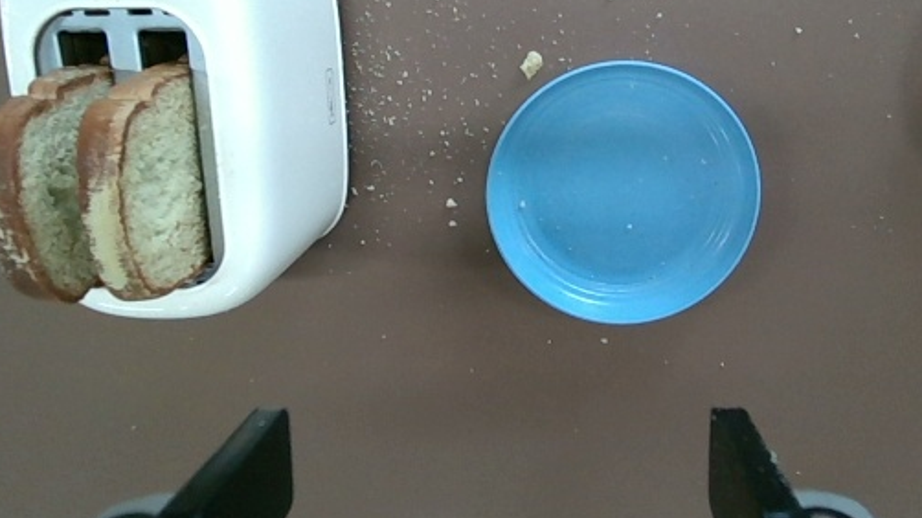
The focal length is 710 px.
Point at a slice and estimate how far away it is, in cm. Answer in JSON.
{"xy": [24, 179], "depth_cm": 31.0}
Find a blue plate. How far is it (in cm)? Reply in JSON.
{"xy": [625, 191], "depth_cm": 53.4}
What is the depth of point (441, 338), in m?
0.570
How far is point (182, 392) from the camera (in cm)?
58.3
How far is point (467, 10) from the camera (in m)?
0.510
